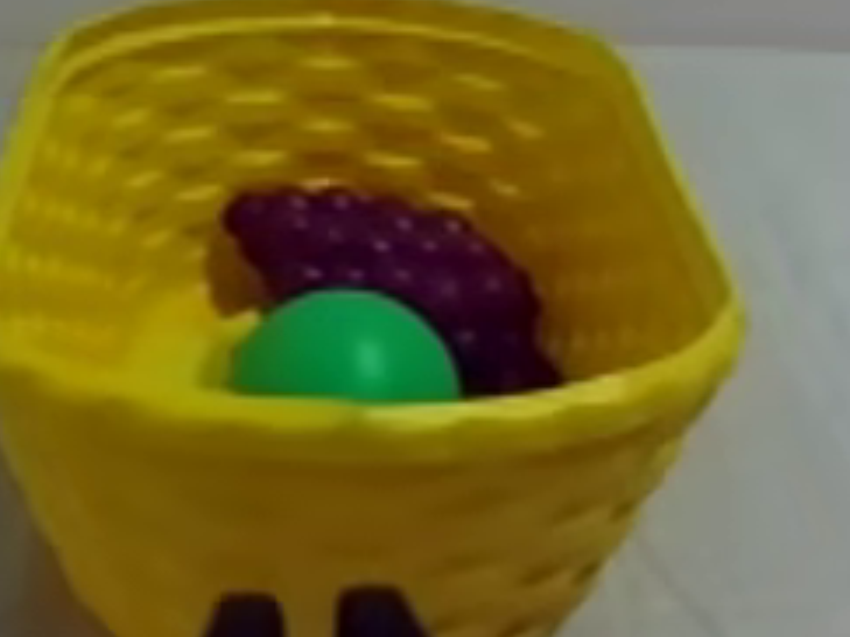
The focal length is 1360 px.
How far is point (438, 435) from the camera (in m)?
0.276
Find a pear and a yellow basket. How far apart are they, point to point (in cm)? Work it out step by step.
Pear: at (344, 348), depth ≈ 37.6 cm
Yellow basket: at (327, 526), depth ≈ 29.1 cm
Difference in the image plane ≈ 3.8 cm
Depth difference = 37.6 − 29.1 = 8.5 cm
Total distance = √(difference in the image plane² + depth difference²) = √(3.8² + 8.5²) = 9.3 cm
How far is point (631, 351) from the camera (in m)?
0.374
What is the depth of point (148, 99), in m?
0.461
